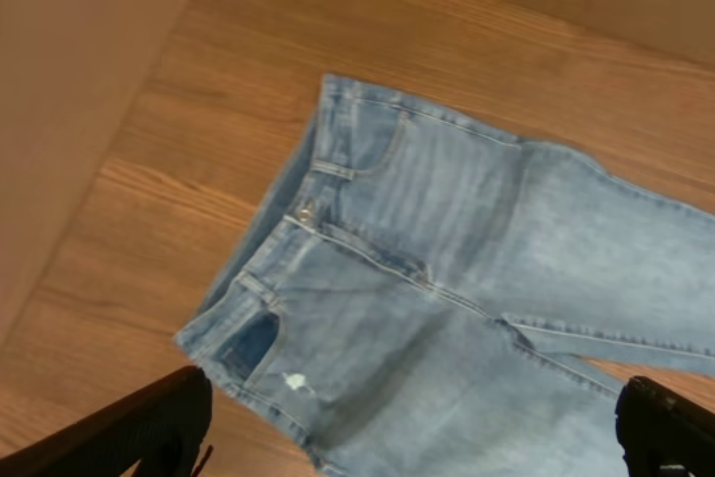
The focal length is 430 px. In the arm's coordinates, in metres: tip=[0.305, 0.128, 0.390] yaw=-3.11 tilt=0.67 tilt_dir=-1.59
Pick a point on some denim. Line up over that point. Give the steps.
Denim: pixel (452, 263)
Spot straight below the gripper: (402, 345)
Gap right in the image ≈ 0.057 m
Gap up in the image ≈ 0.094 m
Image right, in the arm's axes = (cos(yaw), sin(yaw)) = (cos(-3.11), sin(-3.11)) = (-1.000, -0.032)
Image up, in the arm's axes = (-sin(yaw), cos(yaw)) = (0.032, -1.000)
Move = gap right × image right + gap up × image up = 0.057 × (-1.000, -0.032) + 0.094 × (0.032, -1.000) = (-0.054, -0.096) m
New position = tip + move = (0.305, 0.128) + (-0.054, -0.096) = (0.251, 0.032) m
Length of the move = √((-0.054)² + (-0.096)²) = 0.110 m
Already lined up (within 0.02 m)? 0.110 ≥ 0.02, so no
